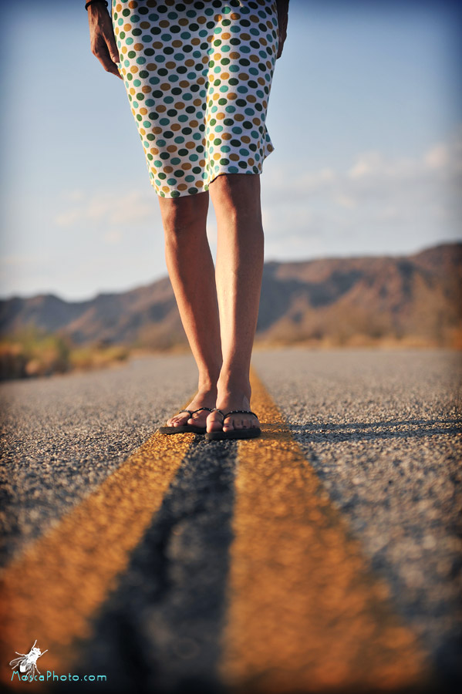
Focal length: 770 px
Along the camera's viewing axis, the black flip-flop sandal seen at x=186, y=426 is 1.528 meters out.
